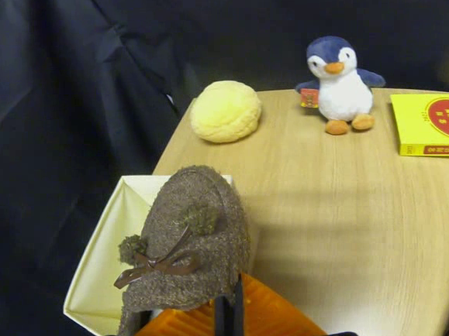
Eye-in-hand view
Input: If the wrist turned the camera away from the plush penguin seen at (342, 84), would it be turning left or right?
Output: Left
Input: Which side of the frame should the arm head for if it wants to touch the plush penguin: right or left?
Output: Right
